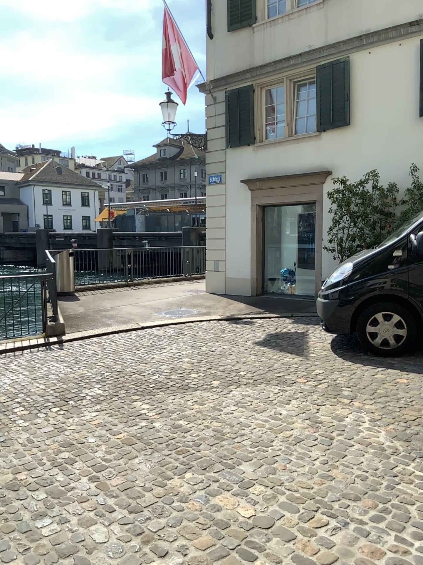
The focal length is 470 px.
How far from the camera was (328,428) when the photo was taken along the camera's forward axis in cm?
349

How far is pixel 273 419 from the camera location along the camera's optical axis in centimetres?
368

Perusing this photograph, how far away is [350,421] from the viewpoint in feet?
11.8

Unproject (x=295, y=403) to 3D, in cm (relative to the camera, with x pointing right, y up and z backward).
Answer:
(70, -105, -399)

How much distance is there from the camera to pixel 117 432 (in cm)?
354

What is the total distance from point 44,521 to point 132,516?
462 mm

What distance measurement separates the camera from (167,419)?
3.76 metres

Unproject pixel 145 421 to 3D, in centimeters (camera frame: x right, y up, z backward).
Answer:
(-53, -112, -373)

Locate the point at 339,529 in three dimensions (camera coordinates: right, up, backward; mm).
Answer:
(616, -1207, -2277)

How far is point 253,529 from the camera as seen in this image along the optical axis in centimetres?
231

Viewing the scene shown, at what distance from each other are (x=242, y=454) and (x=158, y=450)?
1.90ft

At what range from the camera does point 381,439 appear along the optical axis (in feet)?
10.8

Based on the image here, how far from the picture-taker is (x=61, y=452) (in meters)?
3.24

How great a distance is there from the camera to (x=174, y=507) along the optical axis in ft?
8.27
